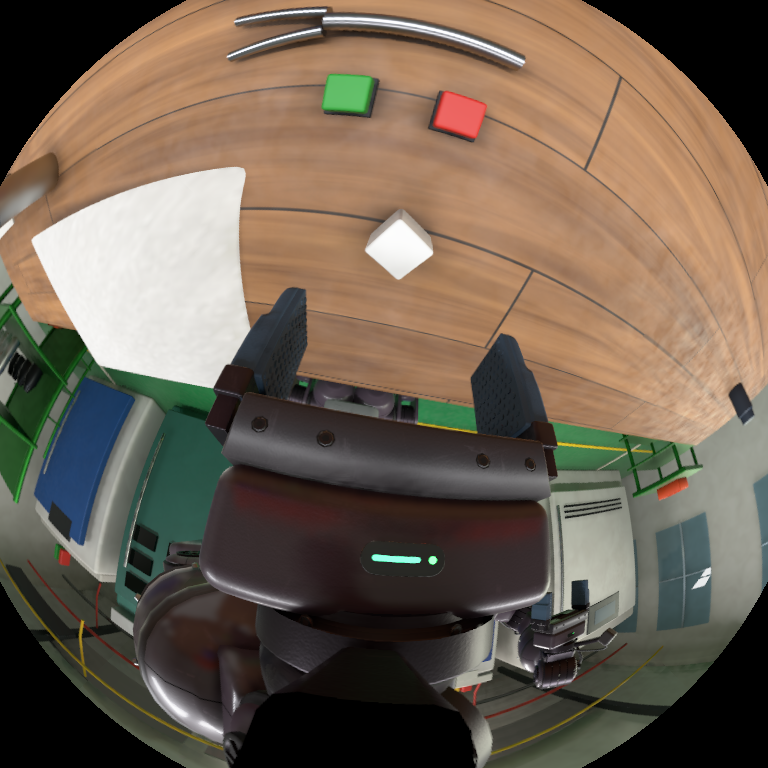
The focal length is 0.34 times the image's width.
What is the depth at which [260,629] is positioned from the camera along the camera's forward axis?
0.04 meters

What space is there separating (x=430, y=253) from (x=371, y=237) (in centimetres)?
5.3

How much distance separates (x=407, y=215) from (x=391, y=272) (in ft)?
0.17

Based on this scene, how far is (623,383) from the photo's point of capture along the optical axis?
1.063 feet

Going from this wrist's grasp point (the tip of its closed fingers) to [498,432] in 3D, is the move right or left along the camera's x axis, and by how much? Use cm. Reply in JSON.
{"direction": "right", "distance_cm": 4.3}

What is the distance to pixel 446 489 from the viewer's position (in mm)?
61

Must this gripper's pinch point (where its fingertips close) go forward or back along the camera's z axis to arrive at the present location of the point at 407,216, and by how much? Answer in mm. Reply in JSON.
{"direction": "forward", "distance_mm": 53}

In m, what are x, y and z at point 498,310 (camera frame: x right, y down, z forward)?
(0.127, -0.082, 0.262)

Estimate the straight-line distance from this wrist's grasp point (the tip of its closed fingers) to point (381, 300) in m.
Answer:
0.16

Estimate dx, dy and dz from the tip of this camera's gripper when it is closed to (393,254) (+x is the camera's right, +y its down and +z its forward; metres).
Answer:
(0.000, -0.078, 0.058)

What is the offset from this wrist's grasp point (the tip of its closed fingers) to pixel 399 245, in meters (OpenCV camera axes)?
(0.004, -0.083, 0.051)

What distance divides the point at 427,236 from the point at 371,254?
0.05 m

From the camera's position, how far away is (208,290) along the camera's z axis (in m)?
0.25

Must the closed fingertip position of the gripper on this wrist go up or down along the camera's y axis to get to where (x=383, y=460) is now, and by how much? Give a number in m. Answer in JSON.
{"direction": "down", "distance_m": 0.043}

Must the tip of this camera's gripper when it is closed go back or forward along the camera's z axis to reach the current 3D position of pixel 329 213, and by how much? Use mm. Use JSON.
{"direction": "forward", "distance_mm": 66}

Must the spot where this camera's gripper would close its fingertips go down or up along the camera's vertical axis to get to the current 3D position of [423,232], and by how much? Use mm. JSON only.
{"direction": "up", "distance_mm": 104}

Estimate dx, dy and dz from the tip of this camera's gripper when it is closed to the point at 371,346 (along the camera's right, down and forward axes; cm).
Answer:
(-2.4, -2.4, 19.8)

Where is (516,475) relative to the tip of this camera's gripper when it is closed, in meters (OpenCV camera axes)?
(0.031, 0.050, -0.063)

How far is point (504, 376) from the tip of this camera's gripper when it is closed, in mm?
55

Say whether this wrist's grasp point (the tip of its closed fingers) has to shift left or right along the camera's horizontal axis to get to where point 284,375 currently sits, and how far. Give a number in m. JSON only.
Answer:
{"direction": "left", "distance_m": 0.050}
